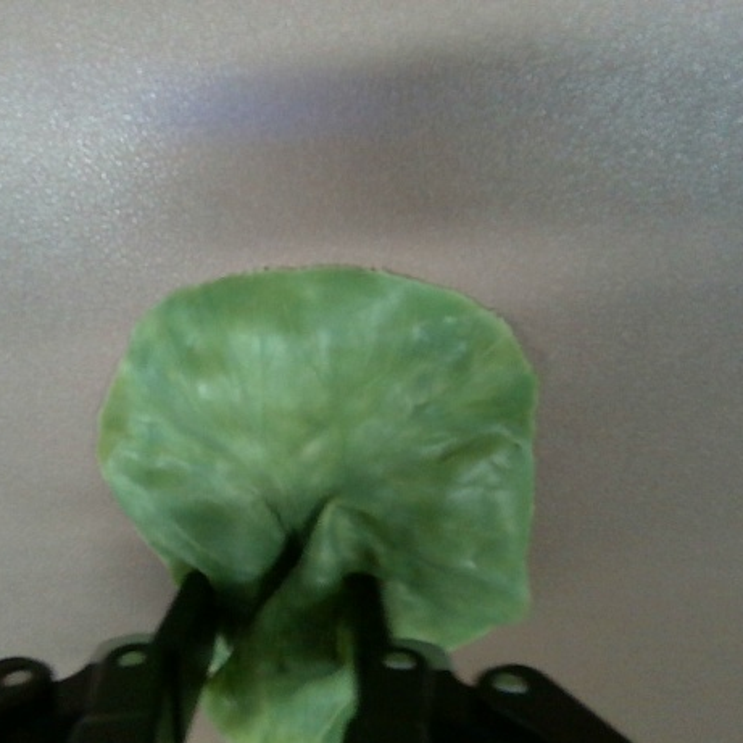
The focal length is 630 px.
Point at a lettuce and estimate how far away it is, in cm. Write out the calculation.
Position in the image: (313, 426)
Endpoints: (169, 568), (532, 408)
Apparent size = sqrt((532 - 169)^2 + (568 - 408)^2) = 397 px
Real size: about 9.1 cm
Distance = focal length * real size / apparent size = 630 * 9.1 / 397 = 14.4 cm
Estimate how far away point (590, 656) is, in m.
0.166
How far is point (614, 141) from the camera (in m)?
0.121
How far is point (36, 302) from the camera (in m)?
0.135
